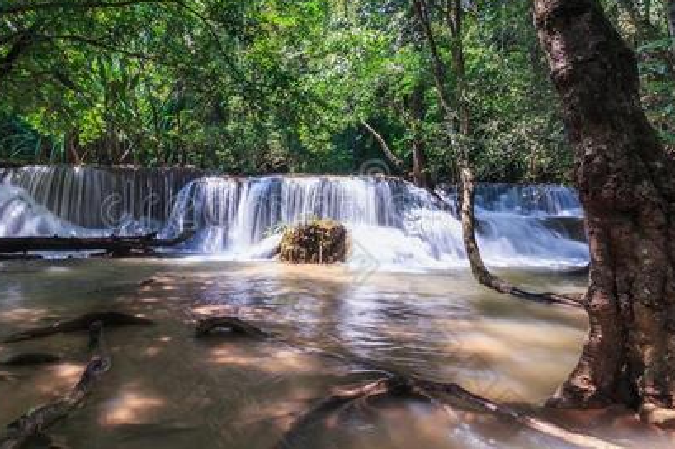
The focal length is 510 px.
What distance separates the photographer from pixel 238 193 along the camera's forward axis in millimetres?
15924

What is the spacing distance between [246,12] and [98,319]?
11.7 feet

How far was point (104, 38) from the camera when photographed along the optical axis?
144 inches

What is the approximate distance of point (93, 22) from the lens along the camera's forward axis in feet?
10.9

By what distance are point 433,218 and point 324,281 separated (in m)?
6.30

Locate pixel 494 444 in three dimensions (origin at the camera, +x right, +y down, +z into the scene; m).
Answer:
(0.79, 1.12, 2.74)

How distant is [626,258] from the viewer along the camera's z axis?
3065 mm

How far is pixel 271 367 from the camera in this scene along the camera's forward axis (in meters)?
3.98

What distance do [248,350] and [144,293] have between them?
137 inches

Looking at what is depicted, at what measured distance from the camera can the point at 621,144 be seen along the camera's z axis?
118 inches

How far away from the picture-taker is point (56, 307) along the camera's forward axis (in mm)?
6058

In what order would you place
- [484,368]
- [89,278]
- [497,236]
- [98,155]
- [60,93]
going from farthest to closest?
[98,155] > [497,236] > [89,278] > [484,368] > [60,93]

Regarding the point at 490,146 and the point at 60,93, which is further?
the point at 490,146

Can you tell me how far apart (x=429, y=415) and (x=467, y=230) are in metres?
4.49

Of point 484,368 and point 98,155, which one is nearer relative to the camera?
point 484,368

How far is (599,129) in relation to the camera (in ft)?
9.93

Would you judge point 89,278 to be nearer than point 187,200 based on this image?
Yes

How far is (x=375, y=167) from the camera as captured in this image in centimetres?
2578

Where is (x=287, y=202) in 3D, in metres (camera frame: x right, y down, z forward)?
(-1.56, -0.70, 15.72)

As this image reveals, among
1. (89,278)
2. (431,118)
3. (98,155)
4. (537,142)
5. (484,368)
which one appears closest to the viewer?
(484,368)

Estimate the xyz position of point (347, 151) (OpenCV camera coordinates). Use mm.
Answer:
(442, -3680, 25458)

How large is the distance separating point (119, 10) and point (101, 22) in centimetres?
42

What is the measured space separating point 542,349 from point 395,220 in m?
10.3
